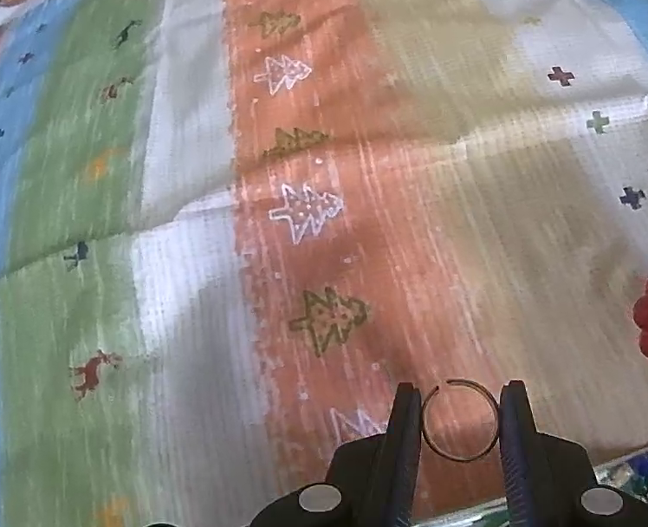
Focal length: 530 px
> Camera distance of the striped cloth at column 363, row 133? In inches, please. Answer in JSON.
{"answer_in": 13.2}
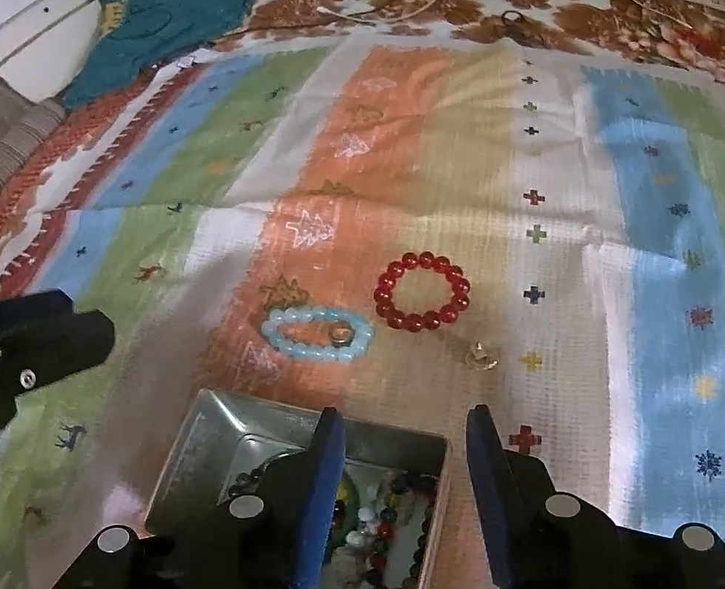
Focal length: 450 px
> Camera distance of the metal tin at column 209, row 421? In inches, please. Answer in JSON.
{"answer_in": 9.5}
